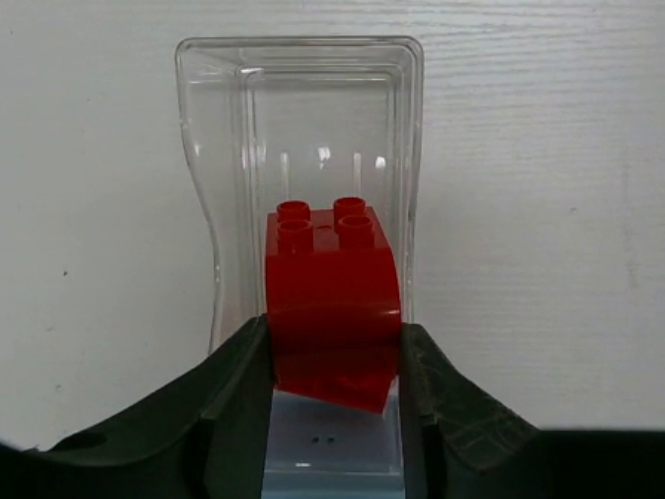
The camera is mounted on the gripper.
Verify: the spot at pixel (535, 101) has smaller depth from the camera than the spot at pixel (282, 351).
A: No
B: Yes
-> A: No
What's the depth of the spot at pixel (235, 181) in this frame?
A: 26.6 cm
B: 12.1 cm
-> A: 26.6 cm
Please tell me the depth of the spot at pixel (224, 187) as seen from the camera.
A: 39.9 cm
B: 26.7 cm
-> B: 26.7 cm
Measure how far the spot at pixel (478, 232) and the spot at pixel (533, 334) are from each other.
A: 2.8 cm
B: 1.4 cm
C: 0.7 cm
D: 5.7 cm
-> D: 5.7 cm
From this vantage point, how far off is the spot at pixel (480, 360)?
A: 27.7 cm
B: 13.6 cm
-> A: 27.7 cm
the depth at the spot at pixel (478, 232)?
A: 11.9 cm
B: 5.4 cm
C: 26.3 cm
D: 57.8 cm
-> C: 26.3 cm
